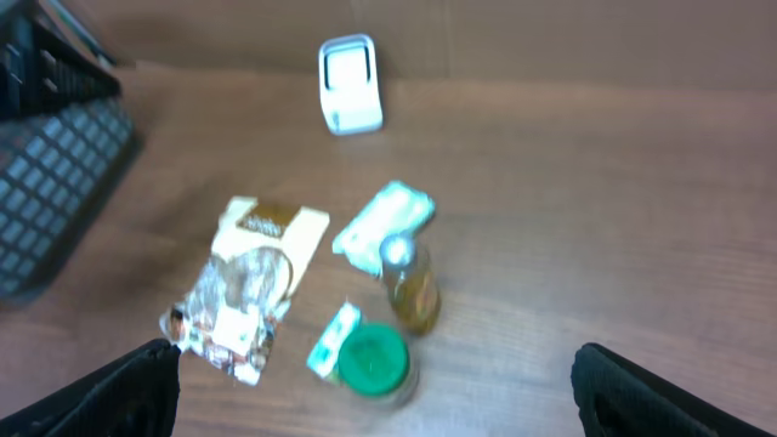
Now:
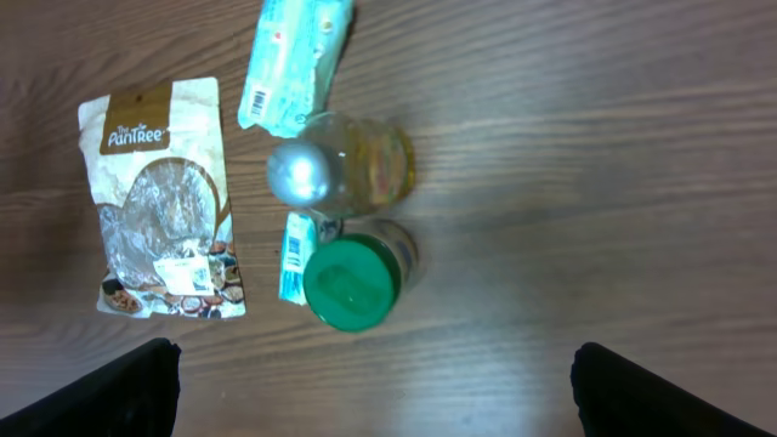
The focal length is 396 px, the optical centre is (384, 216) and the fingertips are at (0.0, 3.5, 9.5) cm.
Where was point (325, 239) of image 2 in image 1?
[368, 324]
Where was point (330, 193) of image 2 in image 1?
[408, 266]
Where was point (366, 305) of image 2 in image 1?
[379, 374]
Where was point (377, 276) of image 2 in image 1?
[397, 355]
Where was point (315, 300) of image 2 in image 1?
[343, 359]
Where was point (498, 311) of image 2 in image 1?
out of view
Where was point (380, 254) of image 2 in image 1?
[404, 344]
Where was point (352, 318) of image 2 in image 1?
[365, 381]
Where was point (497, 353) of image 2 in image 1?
out of view
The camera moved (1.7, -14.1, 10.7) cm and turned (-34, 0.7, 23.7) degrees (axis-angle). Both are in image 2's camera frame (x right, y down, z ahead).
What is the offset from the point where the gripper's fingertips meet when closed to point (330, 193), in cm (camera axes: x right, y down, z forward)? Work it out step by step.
Match in image 1: (408, 266)
Lens distortion: small
Corrected for the turn = (408, 266) rotated by (34, -0.7, -23.7) degrees = (373, 8)
Shift in y = 8 - 193 = -185 px
Pixels from centre = 8 - 216 = -208 px
Depth = (focal length · move down - pixels from centre · move ahead) / shift = (396 · (-14.1) - (-208) · 10.7) / (-185) = (-5583.6 - (-2225.6)) / (-185) = -3358 / (-185) = 18.2 cm
Right of the camera = (x - centre x) · depth / focal length = (330 - 384) · 18.2 / 396 = -2.5 cm
Down from the camera = (y - centre y) · depth / focal length = (193 - 216) · 18.2 / 396 = -1.1 cm
From the fingertips = (right, down, depth) - fingertips = (-2.5, -1.1, 18.2) - (0.0, 3.5, 9.5) = (-2.5, -4.6, 8.7) cm
If I closed now, would that point be between the fingertips? no
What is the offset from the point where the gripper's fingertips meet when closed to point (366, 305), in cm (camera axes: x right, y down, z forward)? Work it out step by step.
Match in image 1: (379, 374)
Lens distortion: small
Corrected for the turn = (379, 374) rotated by (34, -0.7, -23.7) degrees = (388, 127)
Shift in y = 127 - 305 = -178 px
Pixels from centre = 127 - 216 = -89 px
Depth = (focal length · move down - pixels from centre · move ahead) / shift = (396 · (-14.1) - (-89) · 10.7) / (-178) = (-5583.6 - (-952.3)) / (-178) = -4631.3 / (-178) = 26.0 cm
Right of the camera = (x - centre x) · depth / focal length = (366 - 384) · 26.0 / 396 = -1.2 cm
Down from the camera = (y - centre y) · depth / focal length = (305 - 216) · 26.0 / 396 = 5.8 cm
From the fingertips = (right, down, depth) - fingertips = (-1.2, 5.8, 26.0) - (0.0, 3.5, 9.5) = (-1.2, 2.3, 16.5) cm
If I closed now, would that point be between the fingertips? no
